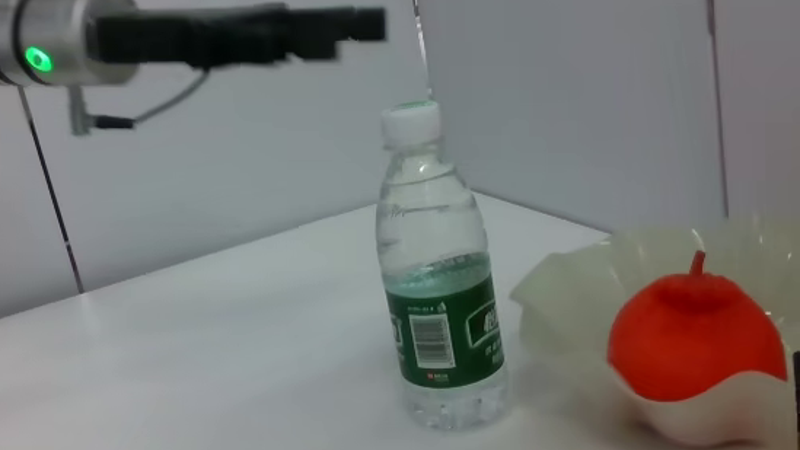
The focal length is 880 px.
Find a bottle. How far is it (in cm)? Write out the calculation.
Position in the image: (432, 243)
Edge pixels: (408, 103), (462, 428)
Span in pixels = √((462 - 408)² + (428 - 103)²) = 329 px
Real span ≈ 18.3 cm
Distance = focal length · real span / span in pixels = 880 · 18.3 / 329 = 48.9 cm
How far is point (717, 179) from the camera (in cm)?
61.4
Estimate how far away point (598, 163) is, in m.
0.731
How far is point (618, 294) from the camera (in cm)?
55.1
